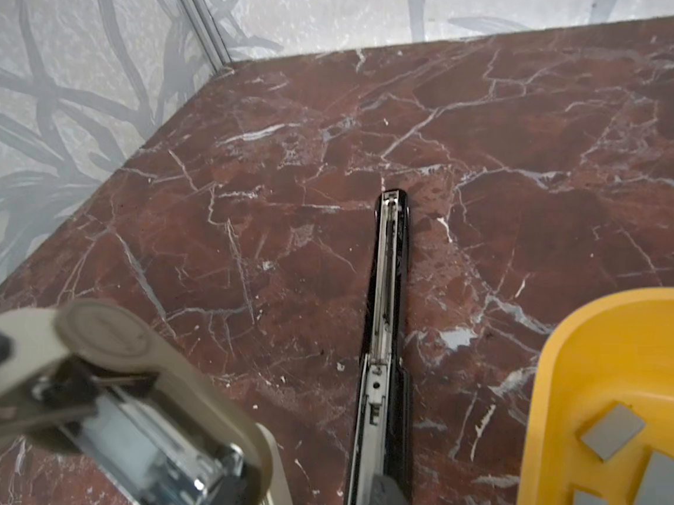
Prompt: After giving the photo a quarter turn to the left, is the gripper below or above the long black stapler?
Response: below

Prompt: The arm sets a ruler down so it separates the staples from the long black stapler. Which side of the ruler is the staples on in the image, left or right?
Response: right

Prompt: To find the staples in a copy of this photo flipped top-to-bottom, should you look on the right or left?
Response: right

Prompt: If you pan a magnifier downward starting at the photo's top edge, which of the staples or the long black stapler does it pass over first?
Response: the long black stapler

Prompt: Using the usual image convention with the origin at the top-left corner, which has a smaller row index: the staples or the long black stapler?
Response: the long black stapler

